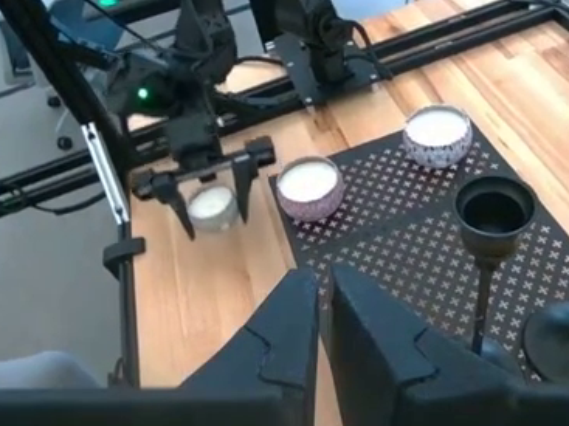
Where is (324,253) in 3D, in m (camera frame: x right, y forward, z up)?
(0.036, 0.449, -0.036)

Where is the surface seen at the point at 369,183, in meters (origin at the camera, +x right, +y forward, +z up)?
(0.083, 0.490, 0.029)

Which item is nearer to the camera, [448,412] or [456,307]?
[448,412]

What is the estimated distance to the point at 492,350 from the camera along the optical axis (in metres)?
0.346

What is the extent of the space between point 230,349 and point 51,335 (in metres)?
1.824

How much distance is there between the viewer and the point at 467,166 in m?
0.475

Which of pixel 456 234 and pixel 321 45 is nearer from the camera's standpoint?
pixel 456 234

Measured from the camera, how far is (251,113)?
79.3 cm

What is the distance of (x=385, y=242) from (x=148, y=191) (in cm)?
31.0

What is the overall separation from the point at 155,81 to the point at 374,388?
0.546m

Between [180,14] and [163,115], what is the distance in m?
0.121

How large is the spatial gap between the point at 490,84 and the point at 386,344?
75.8cm

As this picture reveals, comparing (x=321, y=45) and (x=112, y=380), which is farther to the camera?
(x=321, y=45)

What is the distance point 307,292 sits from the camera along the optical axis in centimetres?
8.8

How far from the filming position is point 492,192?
0.210 meters

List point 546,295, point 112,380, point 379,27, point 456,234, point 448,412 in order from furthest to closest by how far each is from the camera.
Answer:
point 379,27 → point 112,380 → point 456,234 → point 546,295 → point 448,412

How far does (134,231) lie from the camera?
719 mm

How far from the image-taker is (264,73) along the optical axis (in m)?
0.881

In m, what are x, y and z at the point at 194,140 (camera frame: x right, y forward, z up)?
(-0.104, 0.575, 0.084)

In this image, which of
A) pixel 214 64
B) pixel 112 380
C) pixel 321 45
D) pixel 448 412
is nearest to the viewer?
pixel 448 412

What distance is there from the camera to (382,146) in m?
0.518

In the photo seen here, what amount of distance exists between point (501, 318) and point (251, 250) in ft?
1.121

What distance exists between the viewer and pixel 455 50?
0.798 meters
